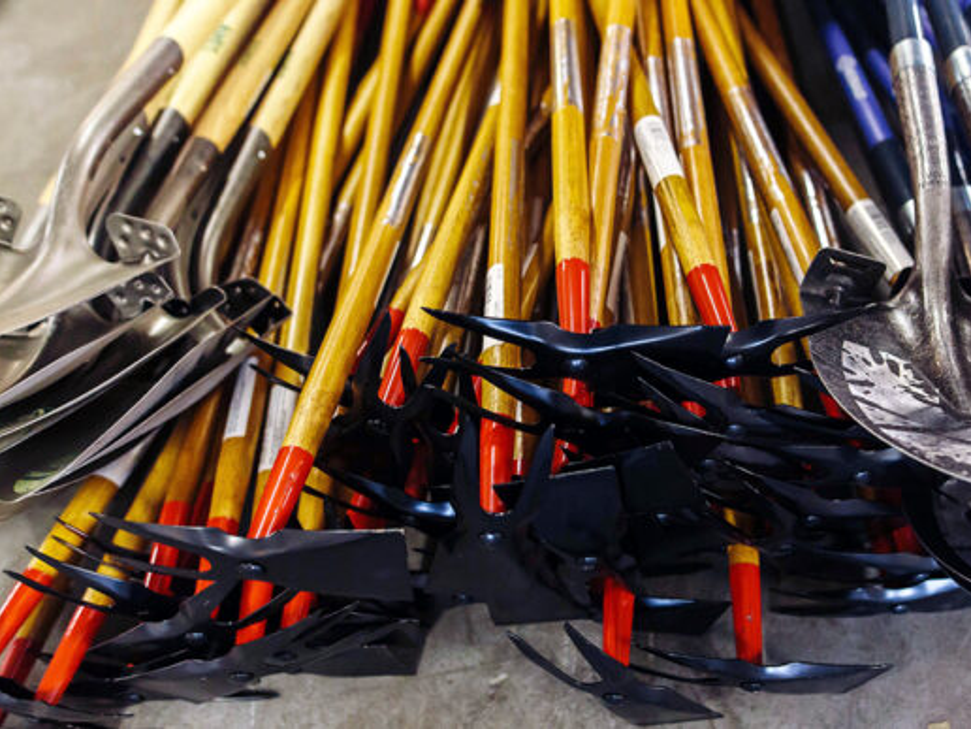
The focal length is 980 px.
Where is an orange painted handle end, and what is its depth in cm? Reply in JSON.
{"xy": [746, 601], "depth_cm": 78.4}
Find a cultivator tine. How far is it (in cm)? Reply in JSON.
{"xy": [772, 673], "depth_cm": 75.4}
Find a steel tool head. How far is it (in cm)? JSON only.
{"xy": [964, 345], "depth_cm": 83.3}
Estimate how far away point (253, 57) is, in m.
1.118
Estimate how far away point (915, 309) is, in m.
0.863
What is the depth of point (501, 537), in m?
0.713
